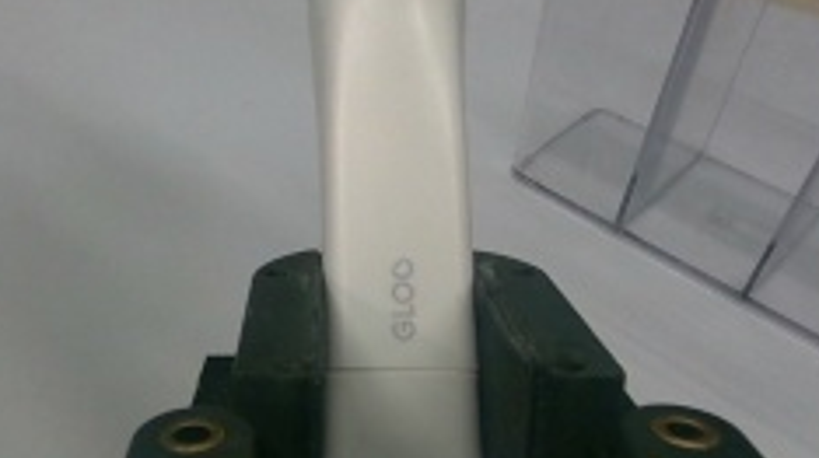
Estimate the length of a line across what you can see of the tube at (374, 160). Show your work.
True size: about 1.6 cm
Endpoints: (321, 162), (465, 159)
Size in the image = sqrt((465 - 321)^2 + (162 - 159)^2) = 144 px
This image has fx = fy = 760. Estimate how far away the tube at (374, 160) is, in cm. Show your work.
Distance = focal length * true size / size in the image = 760 * 1.6 / 144 = 8.4 cm
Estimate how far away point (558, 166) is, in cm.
24.5
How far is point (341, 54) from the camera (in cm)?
8.8
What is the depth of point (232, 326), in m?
0.213
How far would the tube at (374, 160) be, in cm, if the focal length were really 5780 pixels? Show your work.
Distance = focal length * true size / size in the image = 5780 * 1.6 / 144 = 64.2 cm
